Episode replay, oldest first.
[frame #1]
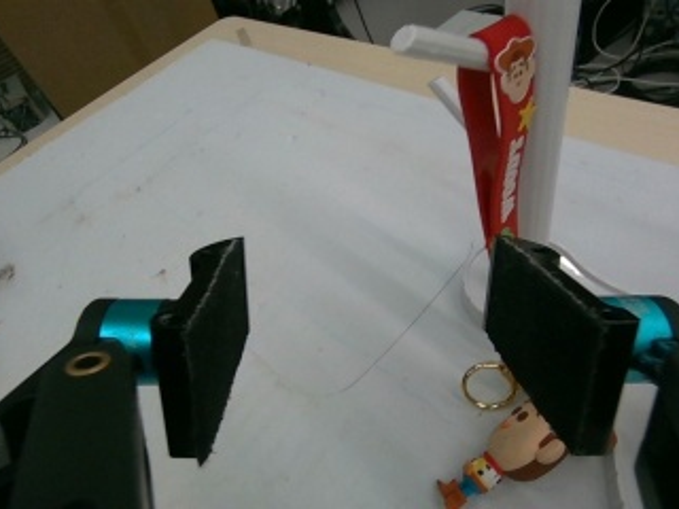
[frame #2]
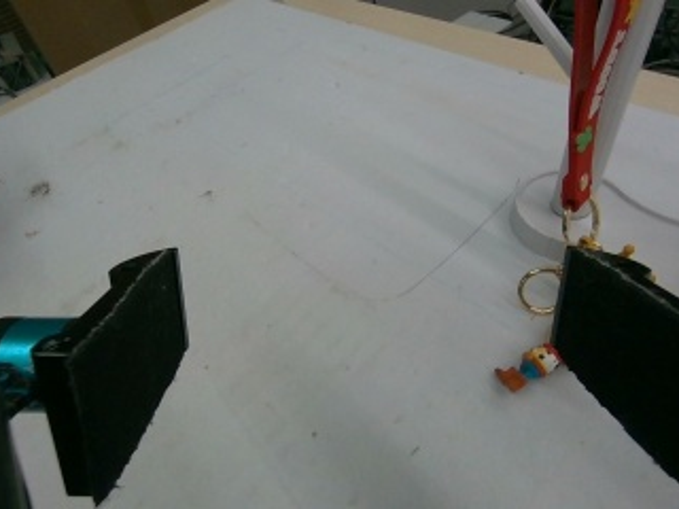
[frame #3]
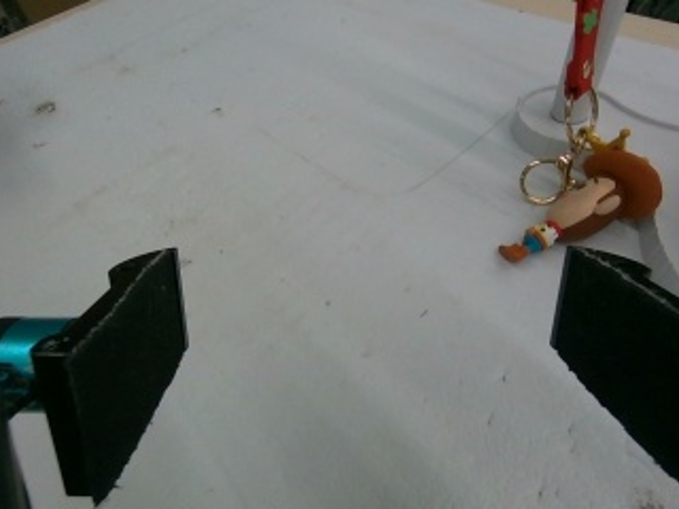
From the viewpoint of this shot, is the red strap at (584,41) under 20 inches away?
Yes.
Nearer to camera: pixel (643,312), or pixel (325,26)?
Pixel (643,312).
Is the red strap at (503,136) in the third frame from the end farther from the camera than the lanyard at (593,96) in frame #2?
No.
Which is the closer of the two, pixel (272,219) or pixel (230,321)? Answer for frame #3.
Pixel (230,321).
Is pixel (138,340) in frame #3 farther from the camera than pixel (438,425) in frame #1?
No.
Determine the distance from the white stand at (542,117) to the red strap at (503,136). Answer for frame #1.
Roughly 0.9 inches.
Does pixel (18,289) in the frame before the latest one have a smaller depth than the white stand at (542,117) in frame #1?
No.
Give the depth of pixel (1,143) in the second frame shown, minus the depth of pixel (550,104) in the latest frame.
6.3 inches.
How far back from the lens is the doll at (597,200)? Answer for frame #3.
Roughly 8.3 inches.
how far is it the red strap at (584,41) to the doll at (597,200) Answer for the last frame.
Roughly 2.8 inches.
